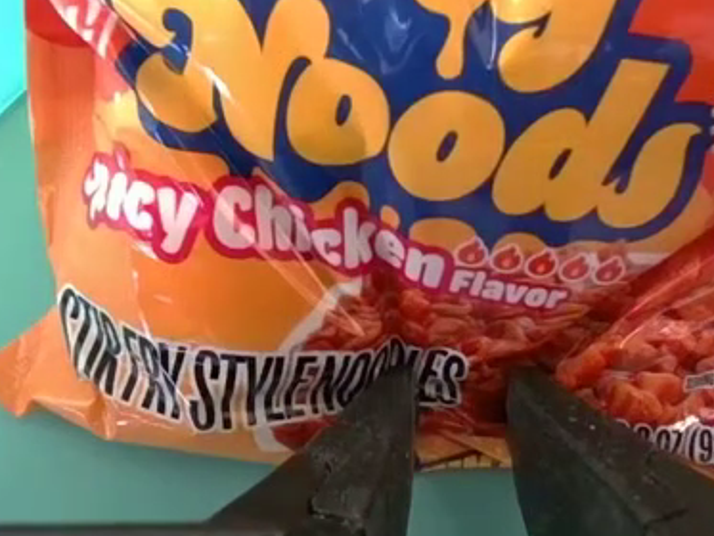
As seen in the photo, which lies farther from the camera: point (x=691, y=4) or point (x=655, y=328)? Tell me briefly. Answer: Comparing point (x=691, y=4) with point (x=655, y=328), the object at greater depth is point (x=655, y=328).
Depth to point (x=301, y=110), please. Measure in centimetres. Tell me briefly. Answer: From the lens, point (x=301, y=110) is about 7.3 cm away.
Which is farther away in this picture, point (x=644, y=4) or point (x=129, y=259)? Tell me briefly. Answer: Of the two, point (x=644, y=4) and point (x=129, y=259), the farther is point (x=129, y=259).
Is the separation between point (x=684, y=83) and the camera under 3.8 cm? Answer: No
